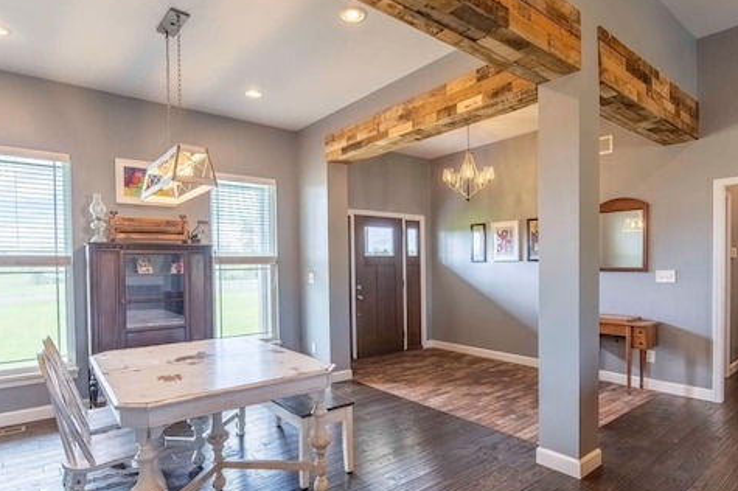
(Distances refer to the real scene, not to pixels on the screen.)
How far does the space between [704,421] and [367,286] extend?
4.06 m

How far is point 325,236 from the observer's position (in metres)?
4.94

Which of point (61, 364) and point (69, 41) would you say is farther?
point (69, 41)

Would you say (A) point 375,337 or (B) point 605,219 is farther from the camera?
(A) point 375,337

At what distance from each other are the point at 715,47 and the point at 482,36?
3.26 metres

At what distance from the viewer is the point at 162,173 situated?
2.88 metres

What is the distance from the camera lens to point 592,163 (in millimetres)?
2718

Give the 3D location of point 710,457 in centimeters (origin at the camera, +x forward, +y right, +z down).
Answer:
(273, 228, 142)

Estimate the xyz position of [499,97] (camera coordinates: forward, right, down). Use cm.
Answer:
(311, 93, -104)

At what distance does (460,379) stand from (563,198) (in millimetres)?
2832

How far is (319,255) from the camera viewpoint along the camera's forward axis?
5050 mm

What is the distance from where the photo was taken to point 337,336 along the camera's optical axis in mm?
4898

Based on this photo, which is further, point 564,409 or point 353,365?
point 353,365

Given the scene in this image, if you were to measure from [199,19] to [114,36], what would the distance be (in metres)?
0.74

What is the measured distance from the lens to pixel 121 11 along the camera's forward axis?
2.98m

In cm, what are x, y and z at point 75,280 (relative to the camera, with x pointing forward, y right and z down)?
(406, -270, 33)

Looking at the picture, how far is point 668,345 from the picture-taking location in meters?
4.15

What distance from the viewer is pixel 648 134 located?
3.94 m

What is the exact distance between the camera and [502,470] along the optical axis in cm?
264

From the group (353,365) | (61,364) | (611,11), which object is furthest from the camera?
(353,365)

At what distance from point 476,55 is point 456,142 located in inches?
143

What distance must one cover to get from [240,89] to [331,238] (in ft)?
5.75

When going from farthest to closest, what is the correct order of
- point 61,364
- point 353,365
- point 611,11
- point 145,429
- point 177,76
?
point 353,365
point 177,76
point 611,11
point 61,364
point 145,429
